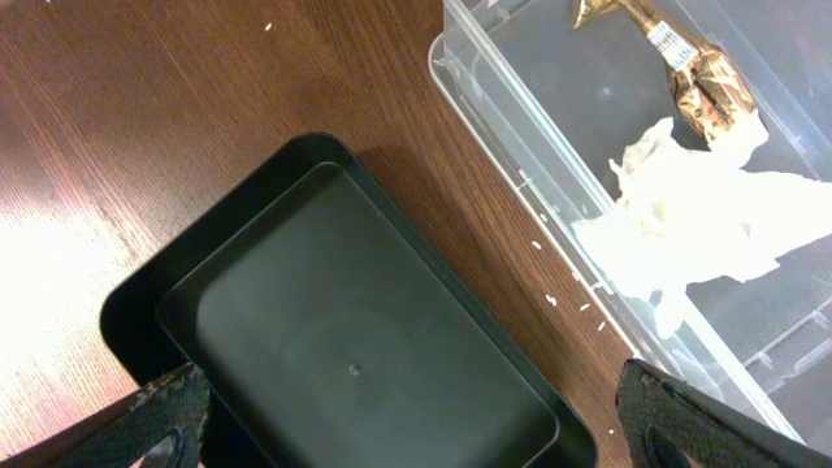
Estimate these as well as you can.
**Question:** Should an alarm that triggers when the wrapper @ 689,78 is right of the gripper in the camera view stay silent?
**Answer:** no

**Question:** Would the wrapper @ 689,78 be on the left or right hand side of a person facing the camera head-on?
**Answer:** left

